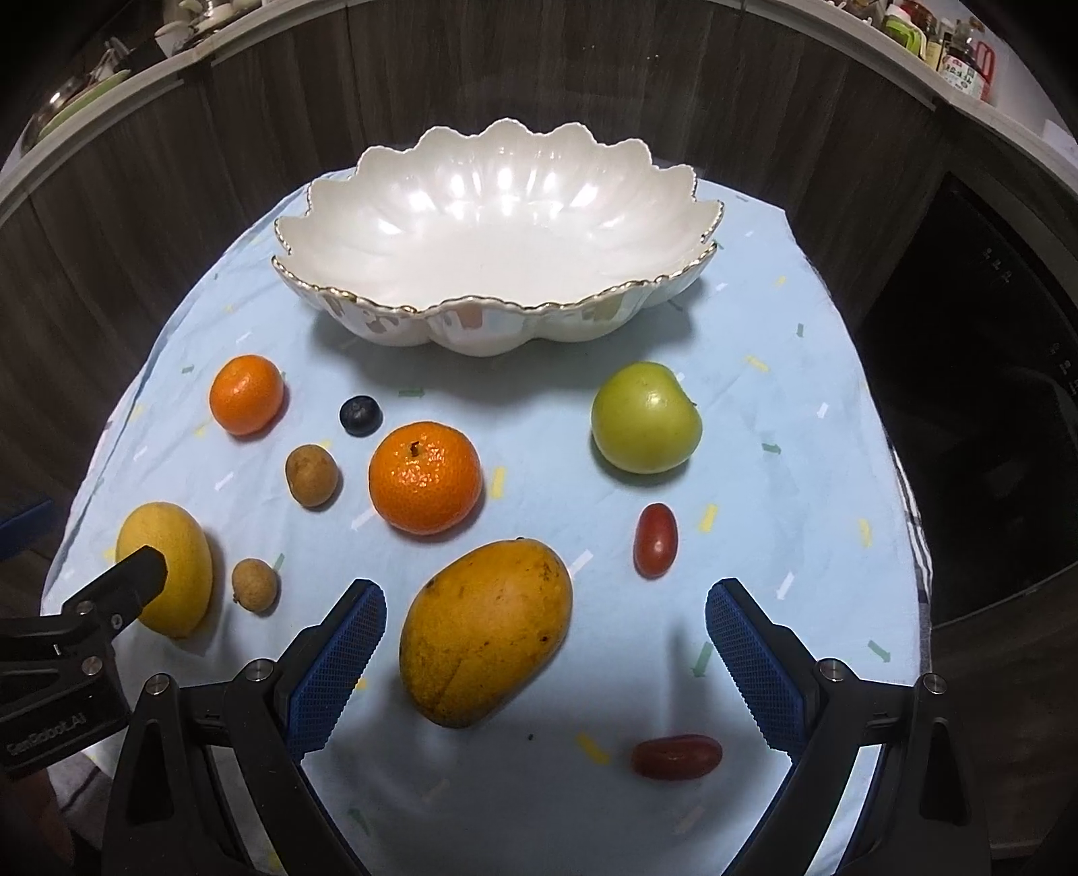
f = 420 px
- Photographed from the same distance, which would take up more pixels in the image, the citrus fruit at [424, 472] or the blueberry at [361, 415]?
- The citrus fruit.
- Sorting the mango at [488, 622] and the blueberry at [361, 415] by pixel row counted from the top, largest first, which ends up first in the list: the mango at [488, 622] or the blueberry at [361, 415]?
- The mango.
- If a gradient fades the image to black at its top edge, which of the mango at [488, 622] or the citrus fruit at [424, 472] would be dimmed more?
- The citrus fruit.
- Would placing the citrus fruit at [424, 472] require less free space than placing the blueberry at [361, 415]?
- No.
